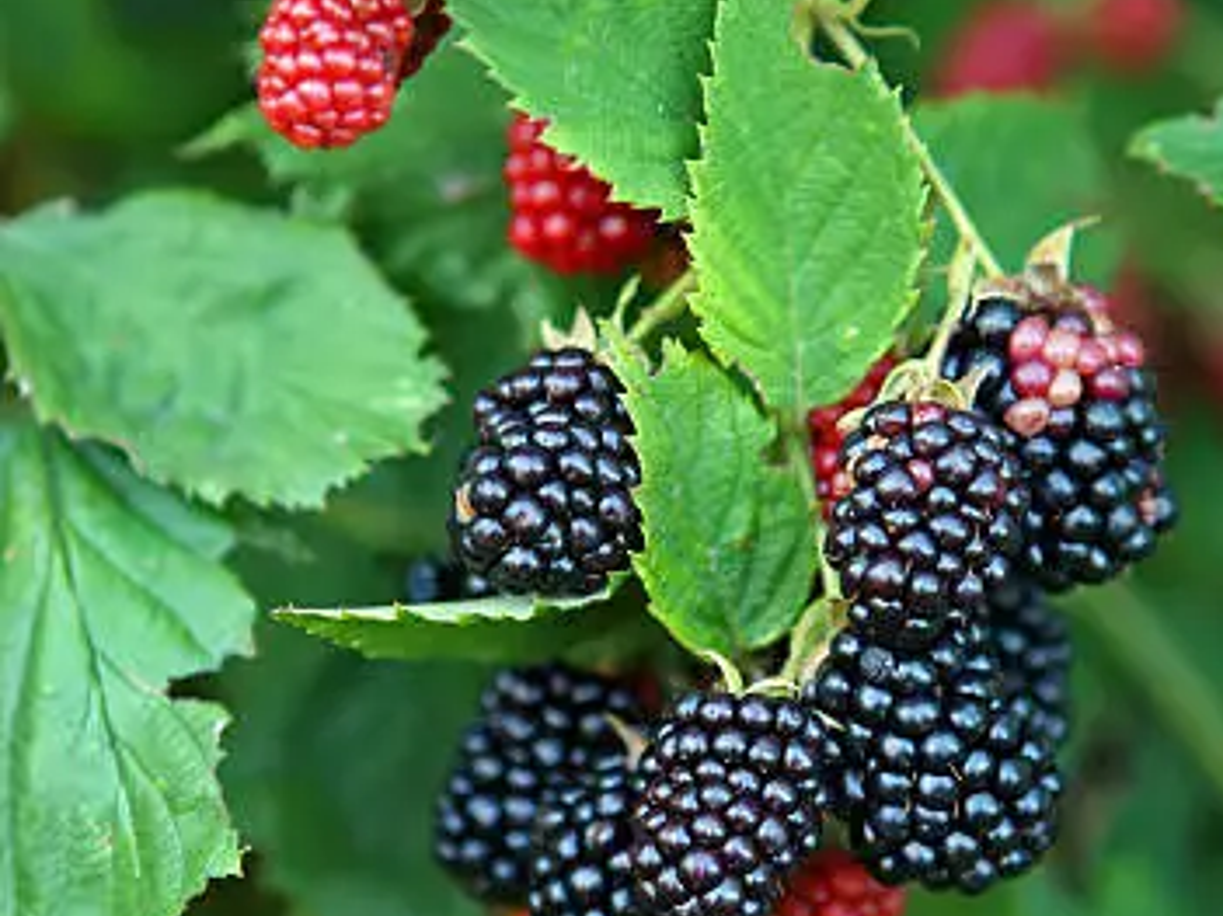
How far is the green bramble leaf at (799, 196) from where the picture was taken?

33.7 cm.

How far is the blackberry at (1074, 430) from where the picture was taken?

33.4 cm.

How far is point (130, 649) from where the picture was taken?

37.6 cm.

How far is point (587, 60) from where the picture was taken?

33.8 cm.

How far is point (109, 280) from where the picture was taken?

40.4 cm.

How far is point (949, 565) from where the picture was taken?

31.8 cm.

